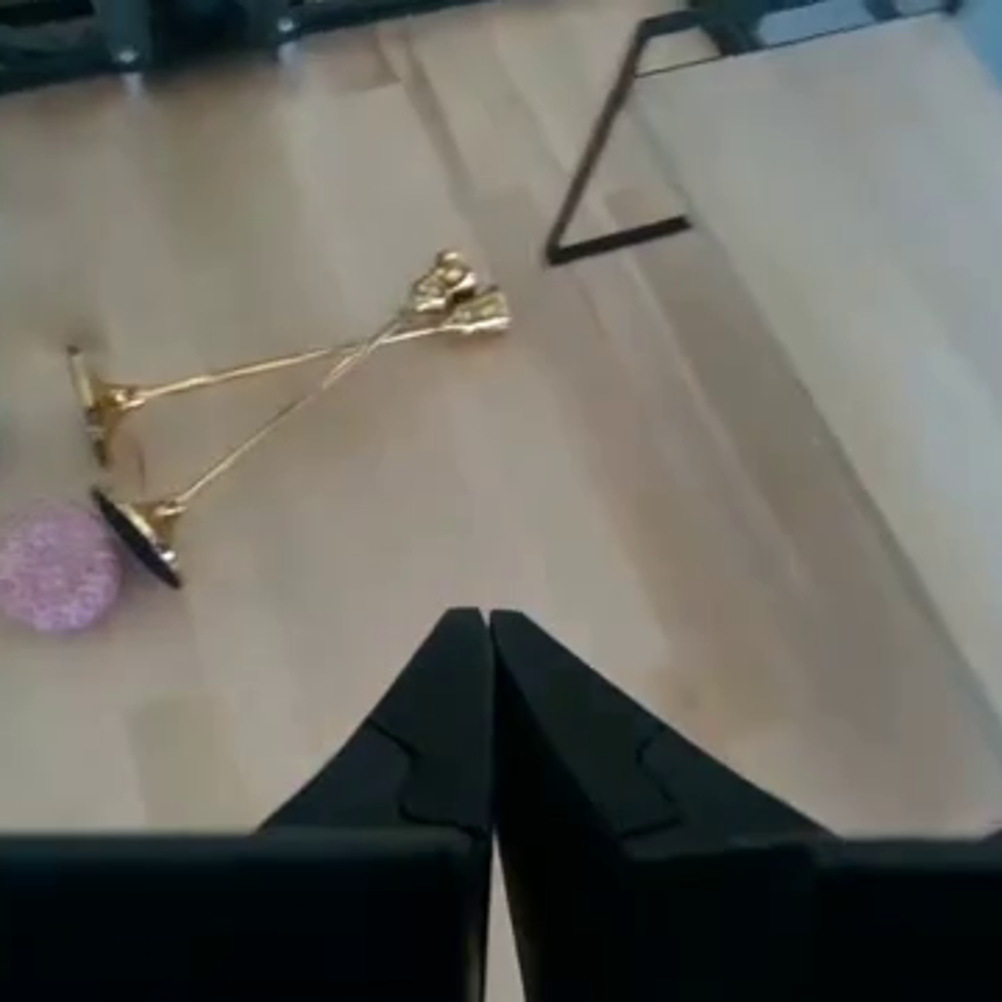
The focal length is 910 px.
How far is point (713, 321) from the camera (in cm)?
57.3
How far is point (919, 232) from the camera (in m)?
0.427
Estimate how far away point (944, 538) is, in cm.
36.7
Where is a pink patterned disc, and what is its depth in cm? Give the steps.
Position in the image: (51, 555)
Opposite edges: (54, 505), (54, 633)
Apparent size = 633 - 505 = 128 px
Actual size: about 6.2 cm
Depth = focal length * actual size / apparent size = 910 * 6.2 / 128 = 44.1 cm
